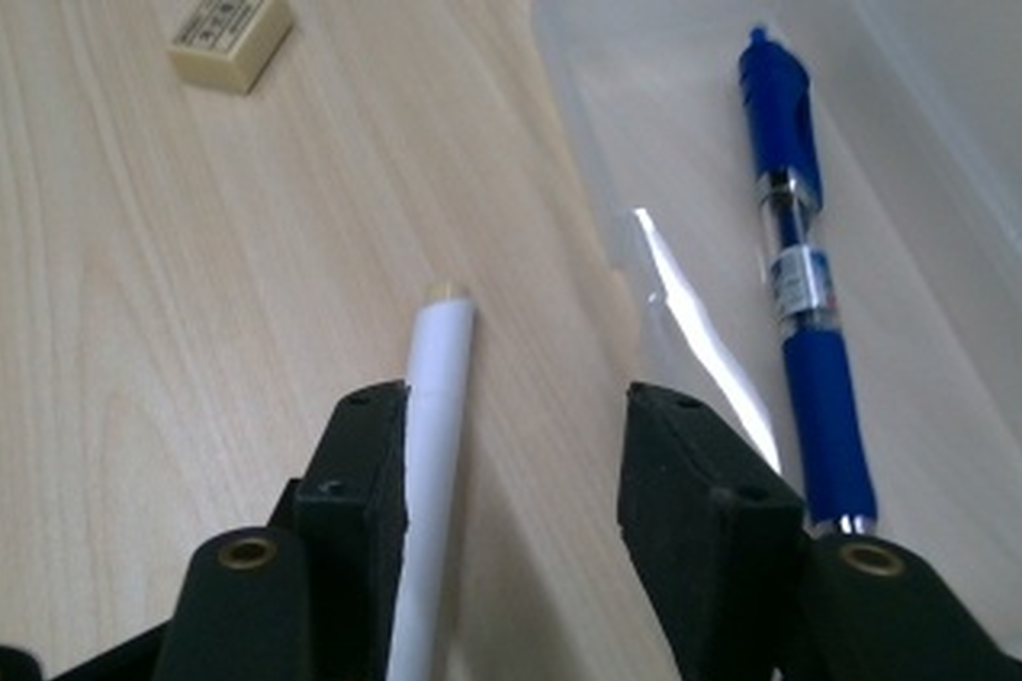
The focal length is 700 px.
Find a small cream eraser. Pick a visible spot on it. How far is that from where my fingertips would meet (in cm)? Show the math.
Where the fingertips would meet: at (501, 426), depth ≈ 11.2 cm
Small cream eraser: at (226, 40), depth ≈ 19.2 cm
Ahead = object depth − fingertip depth = 19.2 − 11.2 = 8.0 cm
Right of the fingertips ≈ -6.9 cm
Down from the fingertips ≈ -10.2 cm
Total distance = √(ahead² + right² + down²) = √(8.0² + (-6.9)² + (-10.2)²) = 14.7 cm
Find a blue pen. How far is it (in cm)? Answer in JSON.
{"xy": [776, 85], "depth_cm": 17.1}
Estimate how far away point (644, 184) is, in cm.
17.5
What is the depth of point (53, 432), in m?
0.157
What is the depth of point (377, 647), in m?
0.075
